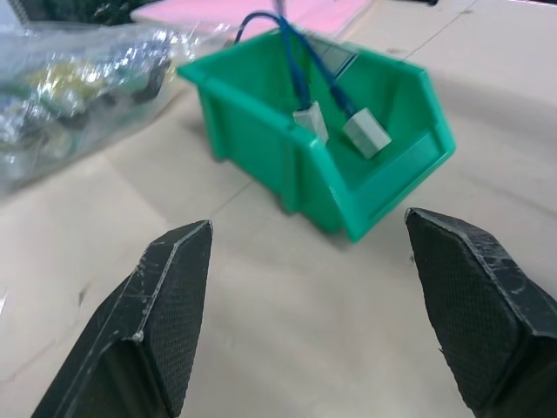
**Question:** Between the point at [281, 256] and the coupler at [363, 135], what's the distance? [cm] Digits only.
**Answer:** 11.6

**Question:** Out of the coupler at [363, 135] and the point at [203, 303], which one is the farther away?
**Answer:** coupler at [363, 135]

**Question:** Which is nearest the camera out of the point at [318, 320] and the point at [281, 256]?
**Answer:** point at [318, 320]

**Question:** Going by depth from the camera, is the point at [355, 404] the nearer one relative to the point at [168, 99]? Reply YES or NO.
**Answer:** YES

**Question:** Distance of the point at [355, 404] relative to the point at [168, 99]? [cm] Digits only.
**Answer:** 27.8

